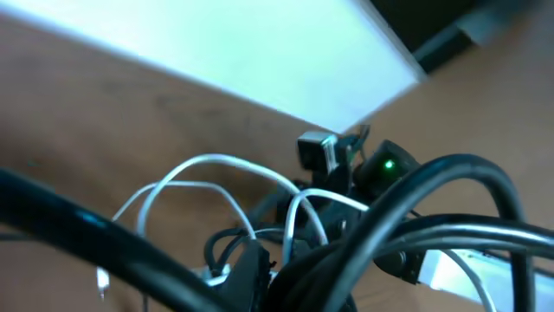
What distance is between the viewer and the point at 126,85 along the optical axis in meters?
0.517

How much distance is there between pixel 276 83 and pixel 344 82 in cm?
24.1

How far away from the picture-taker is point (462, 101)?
0.907 m

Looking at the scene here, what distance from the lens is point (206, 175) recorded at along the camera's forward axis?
21.44 inches

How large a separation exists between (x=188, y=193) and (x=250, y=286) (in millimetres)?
459

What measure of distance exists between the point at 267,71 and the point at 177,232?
47.7 centimetres

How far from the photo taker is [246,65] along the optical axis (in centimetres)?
70.4

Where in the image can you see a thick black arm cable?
(103, 251)

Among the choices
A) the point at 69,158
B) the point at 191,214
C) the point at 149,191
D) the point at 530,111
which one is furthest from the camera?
the point at 530,111

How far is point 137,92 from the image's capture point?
0.527 m

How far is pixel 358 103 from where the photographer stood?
104.1cm

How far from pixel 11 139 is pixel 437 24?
99.0 cm

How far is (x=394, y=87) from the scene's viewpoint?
40.44 inches

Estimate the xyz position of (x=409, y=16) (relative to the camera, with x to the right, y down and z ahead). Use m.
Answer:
(0.347, -0.375, 0.745)

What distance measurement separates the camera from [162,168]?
48.2 centimetres

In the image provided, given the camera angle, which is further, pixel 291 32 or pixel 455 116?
pixel 455 116

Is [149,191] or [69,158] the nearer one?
[69,158]

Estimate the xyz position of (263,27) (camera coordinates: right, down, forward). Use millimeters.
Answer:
(-35, -287, 624)
